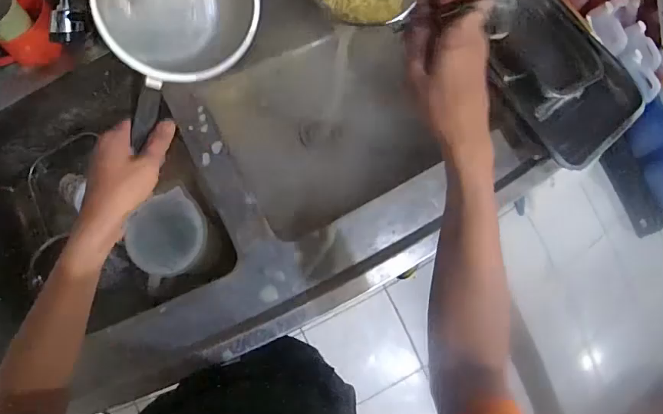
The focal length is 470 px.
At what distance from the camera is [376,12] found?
53.0 centimetres

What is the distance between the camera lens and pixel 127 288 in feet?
3.016

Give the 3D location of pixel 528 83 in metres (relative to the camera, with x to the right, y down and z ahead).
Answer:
(0.364, -0.207, 0.780)

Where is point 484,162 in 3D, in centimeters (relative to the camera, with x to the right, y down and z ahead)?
(13.6, -3.6, 40.0)

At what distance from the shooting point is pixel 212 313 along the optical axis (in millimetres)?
657

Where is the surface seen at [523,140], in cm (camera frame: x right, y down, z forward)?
(33.0, -10.4, 75.1)

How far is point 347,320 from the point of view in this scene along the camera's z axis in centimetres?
141.7

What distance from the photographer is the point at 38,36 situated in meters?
0.658

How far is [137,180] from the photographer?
15.91 inches

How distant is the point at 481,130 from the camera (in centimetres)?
39.1

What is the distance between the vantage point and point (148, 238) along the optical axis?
0.750m

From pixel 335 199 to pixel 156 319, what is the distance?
318mm

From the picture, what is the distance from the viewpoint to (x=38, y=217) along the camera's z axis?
0.964m
